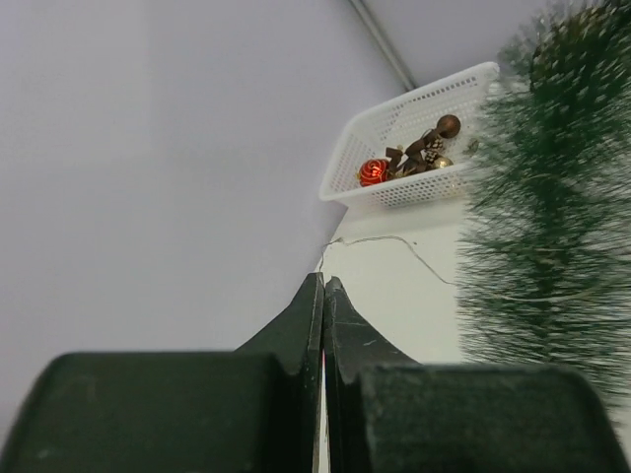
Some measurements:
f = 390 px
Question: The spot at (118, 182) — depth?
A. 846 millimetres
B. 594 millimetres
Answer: B.

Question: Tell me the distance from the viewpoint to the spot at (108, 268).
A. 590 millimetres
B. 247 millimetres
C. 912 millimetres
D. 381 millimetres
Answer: A.

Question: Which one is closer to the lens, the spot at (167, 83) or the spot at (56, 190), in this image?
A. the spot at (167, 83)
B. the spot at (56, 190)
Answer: B.

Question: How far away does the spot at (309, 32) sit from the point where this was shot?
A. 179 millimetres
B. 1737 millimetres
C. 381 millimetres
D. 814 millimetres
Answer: D.

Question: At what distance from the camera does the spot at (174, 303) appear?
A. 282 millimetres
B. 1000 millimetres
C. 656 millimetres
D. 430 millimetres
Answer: C.

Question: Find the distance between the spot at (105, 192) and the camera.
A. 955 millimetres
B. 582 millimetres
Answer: B.

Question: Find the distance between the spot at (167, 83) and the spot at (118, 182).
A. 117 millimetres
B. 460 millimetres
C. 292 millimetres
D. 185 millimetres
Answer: D.

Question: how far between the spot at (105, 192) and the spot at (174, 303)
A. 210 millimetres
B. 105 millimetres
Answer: A.

